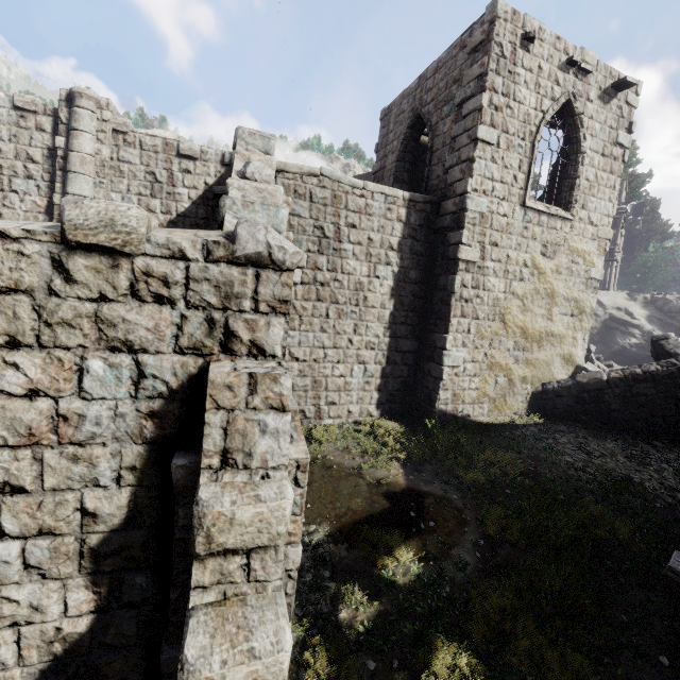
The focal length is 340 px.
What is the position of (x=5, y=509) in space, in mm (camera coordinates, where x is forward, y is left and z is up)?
(3229, 3173, -1609)

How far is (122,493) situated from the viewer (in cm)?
350

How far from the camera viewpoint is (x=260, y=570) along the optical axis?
302 cm

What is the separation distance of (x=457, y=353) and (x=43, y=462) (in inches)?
345

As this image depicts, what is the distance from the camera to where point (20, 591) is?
3371mm

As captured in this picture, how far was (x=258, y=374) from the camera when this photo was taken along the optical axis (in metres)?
3.21

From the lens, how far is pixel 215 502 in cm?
276

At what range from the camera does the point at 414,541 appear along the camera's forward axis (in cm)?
614

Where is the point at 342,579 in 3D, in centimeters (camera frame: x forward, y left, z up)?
(536, -4, -378)

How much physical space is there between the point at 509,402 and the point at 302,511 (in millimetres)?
8941

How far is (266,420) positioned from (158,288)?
165 centimetres

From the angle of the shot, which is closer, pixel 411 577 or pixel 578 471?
pixel 411 577

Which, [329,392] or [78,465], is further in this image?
[329,392]

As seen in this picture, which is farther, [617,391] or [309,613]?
[617,391]

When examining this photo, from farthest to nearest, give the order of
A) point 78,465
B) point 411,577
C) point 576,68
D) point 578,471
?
point 576,68 > point 578,471 > point 411,577 > point 78,465

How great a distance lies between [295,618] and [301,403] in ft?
16.9

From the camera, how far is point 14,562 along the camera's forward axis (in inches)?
131

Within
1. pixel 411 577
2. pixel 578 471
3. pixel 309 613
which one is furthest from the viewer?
pixel 578 471

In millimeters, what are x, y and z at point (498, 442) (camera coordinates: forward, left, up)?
(9250, -4321, -2789)

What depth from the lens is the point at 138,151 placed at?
10961mm

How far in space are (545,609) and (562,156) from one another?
1396cm

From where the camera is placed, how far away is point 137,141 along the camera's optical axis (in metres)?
10.9

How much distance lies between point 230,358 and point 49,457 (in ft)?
6.24
